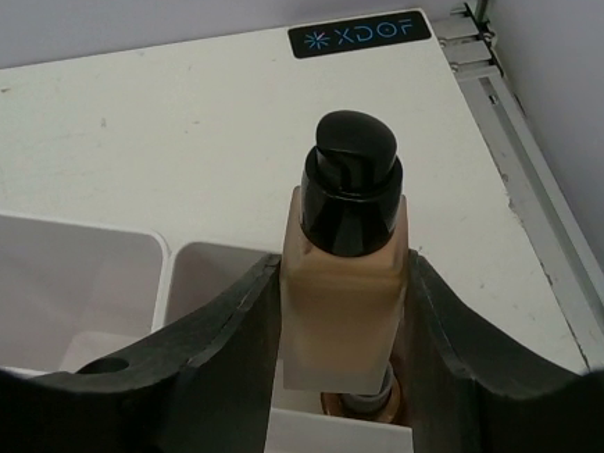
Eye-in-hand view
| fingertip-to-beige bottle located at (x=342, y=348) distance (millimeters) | 22 |
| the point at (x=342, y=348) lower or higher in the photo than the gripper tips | lower |
